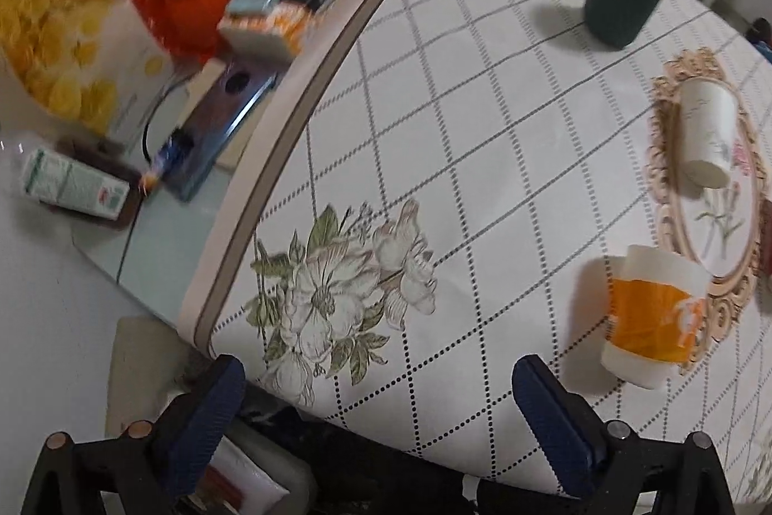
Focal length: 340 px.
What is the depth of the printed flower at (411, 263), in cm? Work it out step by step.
Actual size ≈ 3.7 cm
Edge pixels: (381, 268), (430, 260)
Apparent size = sqrt((430 - 381)^2 + (268 - 260)^2) = 50 px
Distance from the camera = focal length * actual size / apparent size = 340 * 3.7 / 50 = 25.2 cm
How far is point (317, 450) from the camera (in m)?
0.764
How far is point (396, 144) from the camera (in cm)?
27.3
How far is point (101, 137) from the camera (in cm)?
29.1
